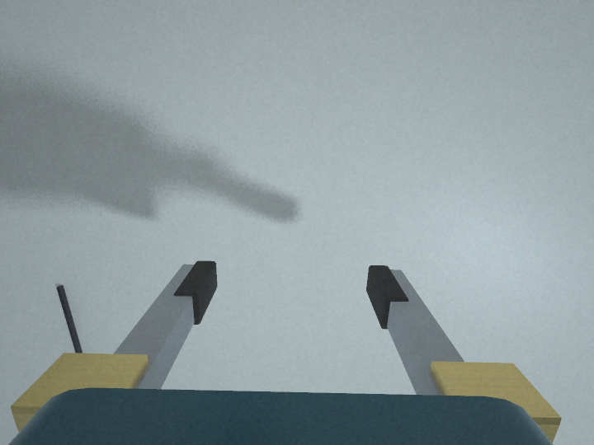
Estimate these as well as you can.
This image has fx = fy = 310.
* **the surface at <75, 52> camera range:** 0.175 m.
* **depth to the hex key seen at <69, 319>:** 0.213 m.
* **lens-to-surface at <569, 352> distance:** 0.230 m.
* **the surface at <16, 255> → the hex key seen at <69, 319> length:** 0.054 m.
* **the surface at <545, 81> observed depth:** 0.183 m.
* **spatial distance the surface at <77, 106> to the surface at <75, 52>:** 0.029 m.
* **spatial distance the surface at <545, 81> to the surface at <417, 236>:** 0.117 m.
